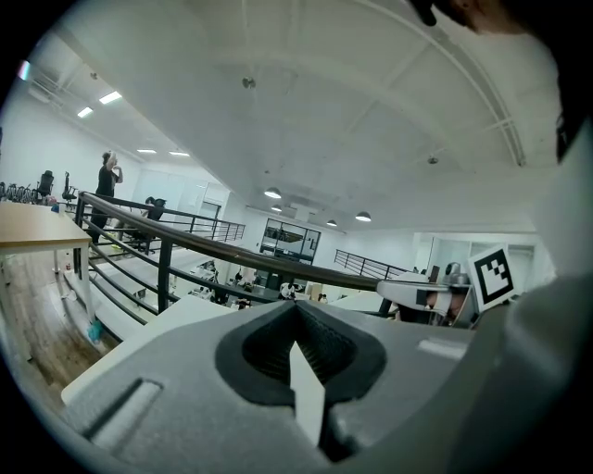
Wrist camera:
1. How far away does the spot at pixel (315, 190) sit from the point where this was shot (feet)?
about 19.1 feet
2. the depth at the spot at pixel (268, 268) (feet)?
about 2.2 feet
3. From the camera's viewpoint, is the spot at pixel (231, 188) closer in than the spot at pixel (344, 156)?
no
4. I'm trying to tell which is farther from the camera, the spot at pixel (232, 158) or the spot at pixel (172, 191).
the spot at pixel (172, 191)
